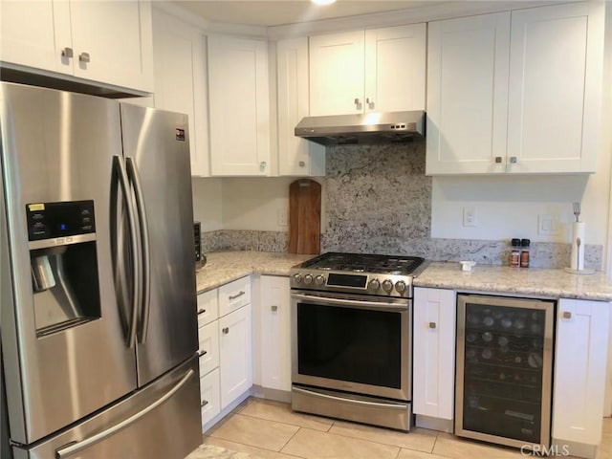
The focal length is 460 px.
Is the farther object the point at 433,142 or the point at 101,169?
the point at 433,142

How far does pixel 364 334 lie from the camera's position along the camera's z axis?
8.81ft

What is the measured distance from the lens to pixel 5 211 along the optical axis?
133 cm

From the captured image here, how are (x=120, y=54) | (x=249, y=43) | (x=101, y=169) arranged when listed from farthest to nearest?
(x=249, y=43) → (x=120, y=54) → (x=101, y=169)

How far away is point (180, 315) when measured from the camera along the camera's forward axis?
6.66ft

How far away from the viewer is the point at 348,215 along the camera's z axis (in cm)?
331

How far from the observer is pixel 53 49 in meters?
1.70

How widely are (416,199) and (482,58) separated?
946 mm

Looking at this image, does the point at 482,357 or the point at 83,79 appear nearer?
the point at 83,79

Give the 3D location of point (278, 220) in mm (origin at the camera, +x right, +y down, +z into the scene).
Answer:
(-210, -70, 3557)

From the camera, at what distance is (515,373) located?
2.46 m

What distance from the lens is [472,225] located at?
299 cm

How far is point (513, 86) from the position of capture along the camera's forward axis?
2572 millimetres

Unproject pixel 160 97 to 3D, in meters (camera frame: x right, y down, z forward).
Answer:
(-0.82, -0.75, 2.61)

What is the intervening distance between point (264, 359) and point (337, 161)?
145cm

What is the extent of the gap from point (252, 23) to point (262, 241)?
1562 mm

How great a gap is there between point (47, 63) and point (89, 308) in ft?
2.97

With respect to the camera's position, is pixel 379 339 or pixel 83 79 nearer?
pixel 83 79

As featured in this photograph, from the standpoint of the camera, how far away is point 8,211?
1.34m

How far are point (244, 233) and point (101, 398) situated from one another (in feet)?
6.91

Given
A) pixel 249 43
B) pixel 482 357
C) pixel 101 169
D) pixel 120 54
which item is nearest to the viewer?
pixel 101 169

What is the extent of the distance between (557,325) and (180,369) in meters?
1.86

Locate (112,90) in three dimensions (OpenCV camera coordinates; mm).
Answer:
(-871, -626, 2074)
